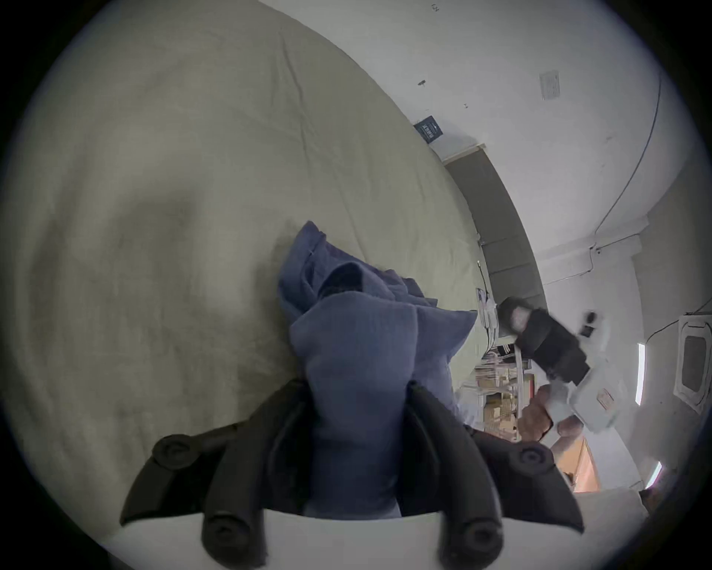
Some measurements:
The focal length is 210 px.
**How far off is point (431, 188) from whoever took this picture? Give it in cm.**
49.7 centimetres

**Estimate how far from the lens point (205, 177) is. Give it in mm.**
81 millimetres

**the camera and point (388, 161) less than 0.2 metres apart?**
nope

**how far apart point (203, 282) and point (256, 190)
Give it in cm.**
6.2 centimetres

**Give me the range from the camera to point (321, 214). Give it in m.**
0.146 metres

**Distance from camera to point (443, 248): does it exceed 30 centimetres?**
yep

